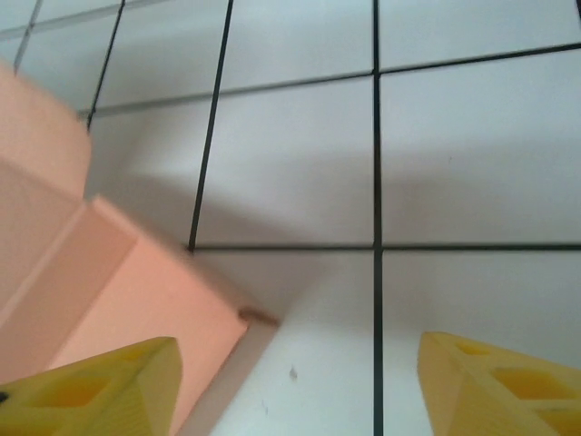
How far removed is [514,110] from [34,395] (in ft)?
0.674

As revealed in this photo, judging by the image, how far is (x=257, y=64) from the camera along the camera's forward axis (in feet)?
0.742

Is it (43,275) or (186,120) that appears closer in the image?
(43,275)

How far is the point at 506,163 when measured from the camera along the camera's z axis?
0.164 meters

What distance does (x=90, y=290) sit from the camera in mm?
197

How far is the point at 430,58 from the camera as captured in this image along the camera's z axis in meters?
0.192

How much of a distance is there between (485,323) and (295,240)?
91 millimetres

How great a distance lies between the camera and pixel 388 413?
5.73 inches

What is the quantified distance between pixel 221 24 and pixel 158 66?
0.175ft

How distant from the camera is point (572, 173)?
15.5cm

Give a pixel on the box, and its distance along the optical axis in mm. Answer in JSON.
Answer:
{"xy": [109, 272], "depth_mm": 202}

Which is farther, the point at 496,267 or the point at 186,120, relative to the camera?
the point at 186,120

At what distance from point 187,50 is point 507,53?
198mm

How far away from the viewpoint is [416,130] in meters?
0.182

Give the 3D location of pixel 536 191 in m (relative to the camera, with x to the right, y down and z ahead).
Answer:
(0.109, -0.013, 0.156)

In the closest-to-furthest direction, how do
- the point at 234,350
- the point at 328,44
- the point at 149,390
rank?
1. the point at 149,390
2. the point at 234,350
3. the point at 328,44

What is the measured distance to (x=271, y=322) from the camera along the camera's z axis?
0.562 ft

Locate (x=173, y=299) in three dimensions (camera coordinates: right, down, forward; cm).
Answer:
(-6.2, 4.1, 18.9)
